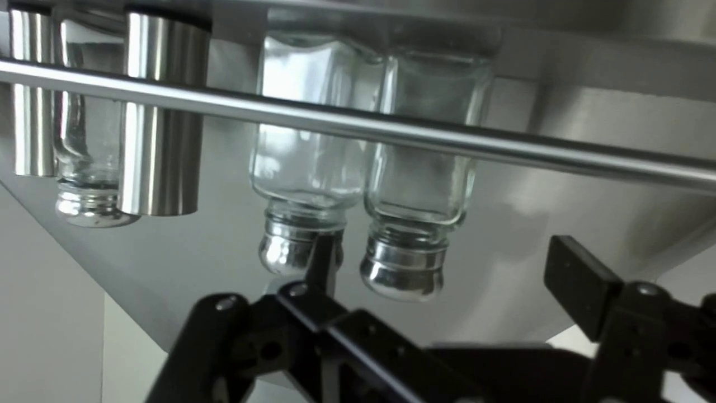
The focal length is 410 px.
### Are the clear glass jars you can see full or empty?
The clear glass jars look empty.

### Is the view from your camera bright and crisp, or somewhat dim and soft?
Somewhat dim and soft.

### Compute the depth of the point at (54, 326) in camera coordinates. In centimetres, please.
64.2

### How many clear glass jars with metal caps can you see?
There are three clear glass jars with metal caps in view.

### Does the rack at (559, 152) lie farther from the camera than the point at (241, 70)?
no

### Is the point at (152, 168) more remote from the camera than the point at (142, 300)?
no

